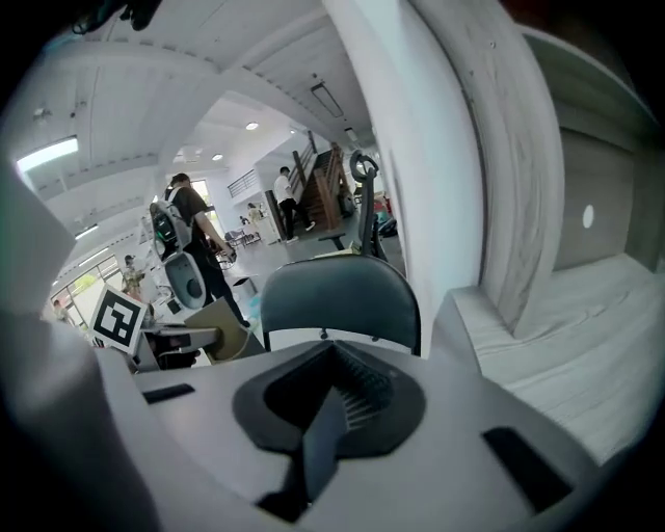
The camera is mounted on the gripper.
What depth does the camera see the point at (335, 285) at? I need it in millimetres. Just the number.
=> 333
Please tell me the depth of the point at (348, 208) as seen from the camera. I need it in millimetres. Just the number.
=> 4090
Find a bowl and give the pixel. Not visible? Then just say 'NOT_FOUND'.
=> NOT_FOUND
